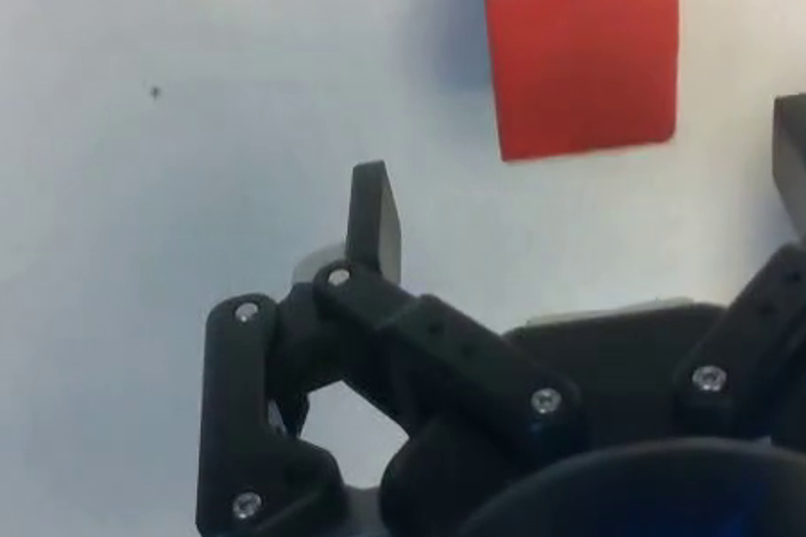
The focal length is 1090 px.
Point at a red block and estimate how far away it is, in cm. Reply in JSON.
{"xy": [579, 31], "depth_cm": 28.0}
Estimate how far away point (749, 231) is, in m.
0.375
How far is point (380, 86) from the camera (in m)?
0.343
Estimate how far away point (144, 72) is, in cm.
34.0
